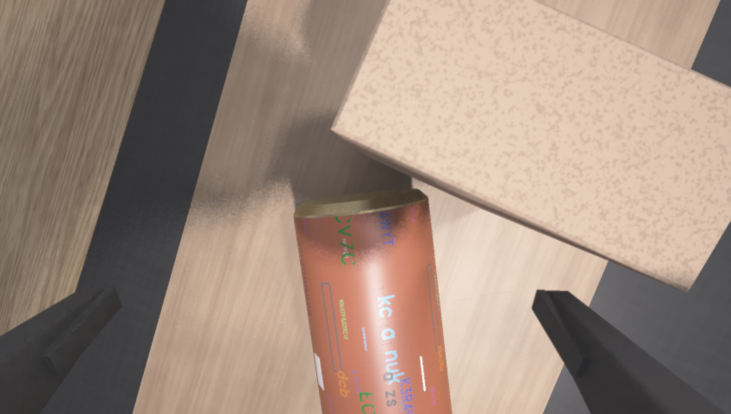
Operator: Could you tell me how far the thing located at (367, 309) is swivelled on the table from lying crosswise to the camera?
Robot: 83°
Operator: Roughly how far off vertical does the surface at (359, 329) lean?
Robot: 81°
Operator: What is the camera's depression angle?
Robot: 83°
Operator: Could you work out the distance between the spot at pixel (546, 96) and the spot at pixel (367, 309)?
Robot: 11 cm
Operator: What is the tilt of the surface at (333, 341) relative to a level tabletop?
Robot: 31°
